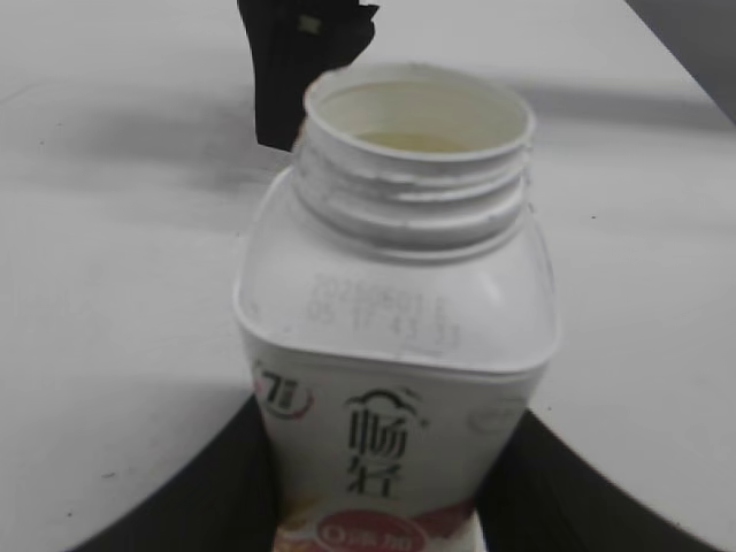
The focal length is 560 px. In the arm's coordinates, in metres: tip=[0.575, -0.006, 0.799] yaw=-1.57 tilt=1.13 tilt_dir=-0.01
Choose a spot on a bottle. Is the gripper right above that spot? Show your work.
Bottle: pixel (397, 345)
Where the gripper would land: (380, 424)
Gap right in the image ~ 0.001 m
Gap up in the image ~ -0.010 m, ignoring height (the point only appears above the landing spot because of the viewpoint)
Image right, in the arm's axes = (cos(yaw), sin(yaw)) = (cos(-1.57), sin(-1.57)) = (0.001, -1.000)
Image up, in the arm's axes = (-sin(yaw), cos(yaw)) = (1.000, 0.001)
Move = gap right * image right + gap up * image up = 0.001 * (0.001, -1.000) + (-0.010) * (1.000, 0.001) = (-0.010, -0.001) m
New position = tip + move = (0.575, -0.006) + (-0.010, -0.001) = (0.565, -0.007) m
Distance to move = sqrt((-0.010)**2 + (-0.001)**2) = 0.010 m
Lined up (within 0.02 m)? 0.010 < 0.02, so yes
